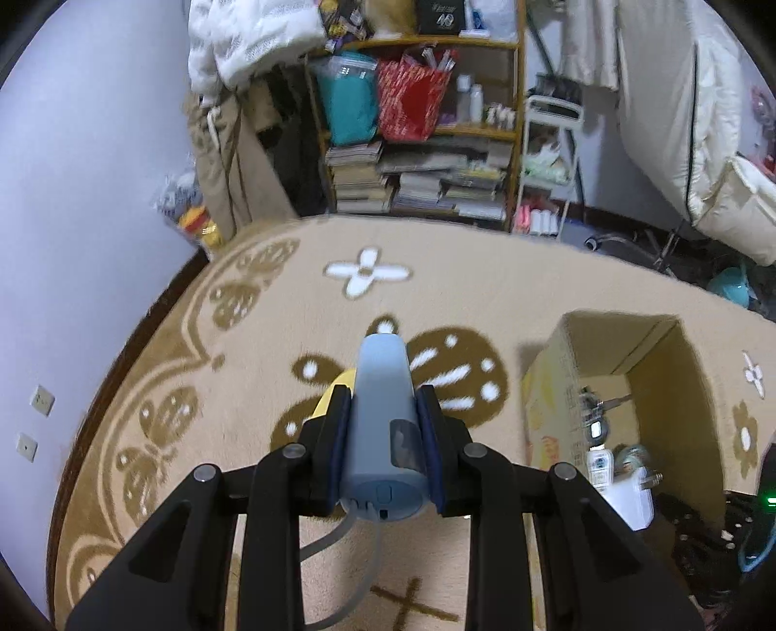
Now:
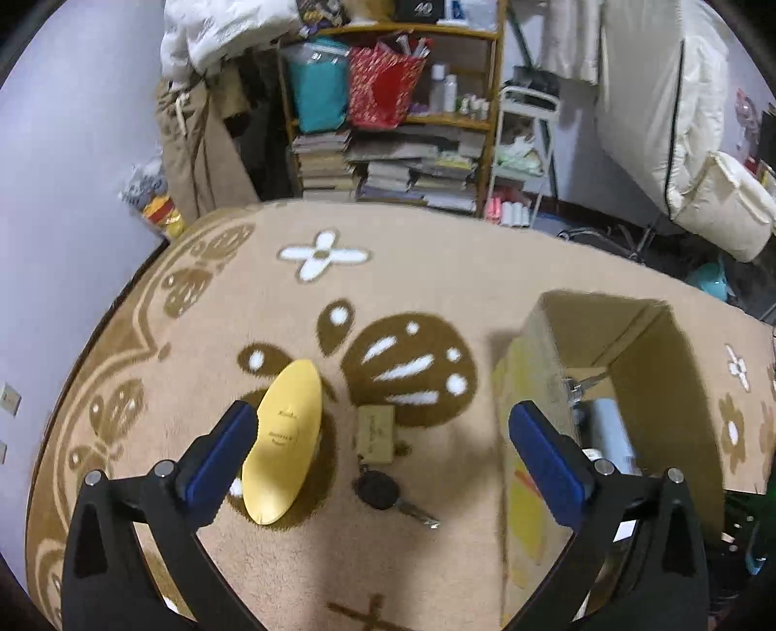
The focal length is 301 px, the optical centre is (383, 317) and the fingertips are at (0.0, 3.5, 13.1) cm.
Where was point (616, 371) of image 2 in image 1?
[633, 379]
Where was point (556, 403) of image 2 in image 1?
[573, 410]
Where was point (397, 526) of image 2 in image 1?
[435, 517]
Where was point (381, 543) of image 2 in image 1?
[420, 532]
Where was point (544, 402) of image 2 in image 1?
[563, 409]
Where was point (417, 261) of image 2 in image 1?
[454, 277]
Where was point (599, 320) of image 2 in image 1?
[616, 334]
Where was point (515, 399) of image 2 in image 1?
[540, 405]
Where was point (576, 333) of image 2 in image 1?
[595, 346]
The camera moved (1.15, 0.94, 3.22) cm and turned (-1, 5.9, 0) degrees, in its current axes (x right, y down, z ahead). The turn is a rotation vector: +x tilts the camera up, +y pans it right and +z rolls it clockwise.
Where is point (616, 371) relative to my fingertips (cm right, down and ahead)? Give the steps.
In image 1: (633, 379)
Lens distortion: too large to triangulate
Depth by eye ≈ 23.5 cm
Right of the camera ≈ 23.8 cm
Down from the camera ≈ 5.5 cm
From the fingertips = (right, down, depth) − fingertips = (23.8, 5.5, 23.5) − (0.0, 3.5, 13.1) = (23.8, 2.0, 10.4) cm
Is that point where the fingertips would close? no
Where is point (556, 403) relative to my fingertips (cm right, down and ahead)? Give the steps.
In image 1: (573, 410)
Lens distortion: too large to triangulate
Depth by eye ≈ 13.7 cm
Right of the camera ≈ 9.3 cm
Down from the camera ≈ 4.6 cm
From the fingertips = (right, down, depth) − fingertips = (9.3, 4.6, 13.7) − (0.0, 3.5, 13.1) = (9.3, 1.1, 0.6) cm
Is that point where the fingertips would close? no
